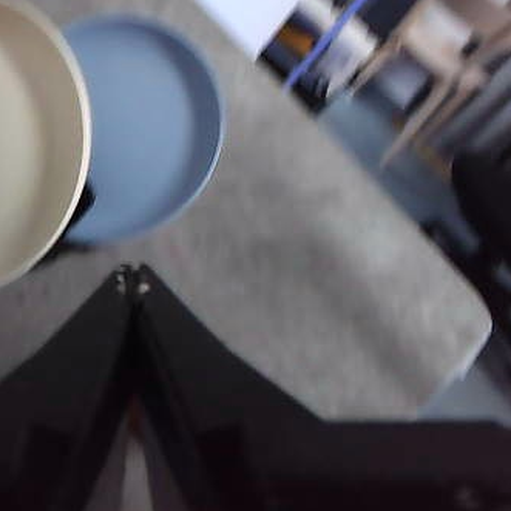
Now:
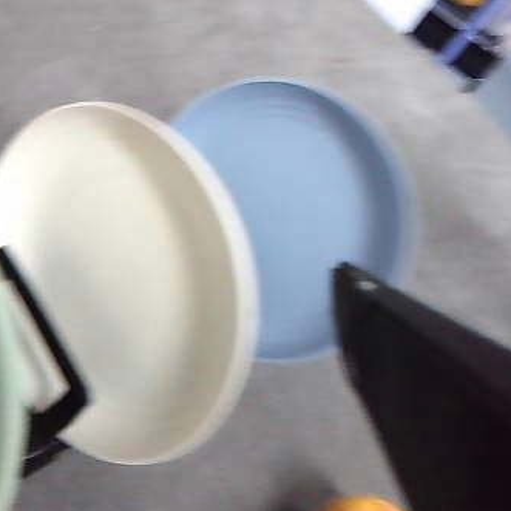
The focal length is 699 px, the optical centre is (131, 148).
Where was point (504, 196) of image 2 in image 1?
[316, 169]
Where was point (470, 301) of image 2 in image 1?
[284, 240]
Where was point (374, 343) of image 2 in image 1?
on the gripper
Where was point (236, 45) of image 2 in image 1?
hidden
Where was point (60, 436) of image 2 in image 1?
out of view
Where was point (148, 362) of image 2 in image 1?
[6, 218]
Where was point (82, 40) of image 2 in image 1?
out of view
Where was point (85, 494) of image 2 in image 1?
out of view
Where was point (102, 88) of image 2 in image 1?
out of view
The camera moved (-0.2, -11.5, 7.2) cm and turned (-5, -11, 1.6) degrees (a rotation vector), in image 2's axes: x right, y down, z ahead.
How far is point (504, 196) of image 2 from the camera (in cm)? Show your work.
In image 1: (316, 169)
Lens distortion: small
Without the rotation = (316, 169) rotated by (5, 11, -1.6) degrees = (469, 100)
Parallax in y = 100 - 196 = -96 px
Pixels from centre = 100 - 148 = -48 px
Depth = (focal length * move down - pixels from centre * move ahead) / parallax = (699 * (-11.5) - (-48) * 7.2) / (-96) = (-8038.5 - (-345.6)) / (-96) = -7692.9 / (-96) = 80.1 cm
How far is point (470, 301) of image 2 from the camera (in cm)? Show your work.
In image 1: (284, 240)
Lens distortion: small
Without the rotation = (284, 240) rotated by (5, 11, -1.6) degrees = (433, 176)
Parallax in y = 176 - 301 = -125 px
Pixels from centre = 176 - 148 = 28 px
Depth = (focal length * move down - pixels from centre * move ahead) / parallax = (699 * (-11.5) - 28 * 7.2) / (-125) = (-8038.5 - 201.6) / (-125) = -8240.1 / (-125) = 65.9 cm
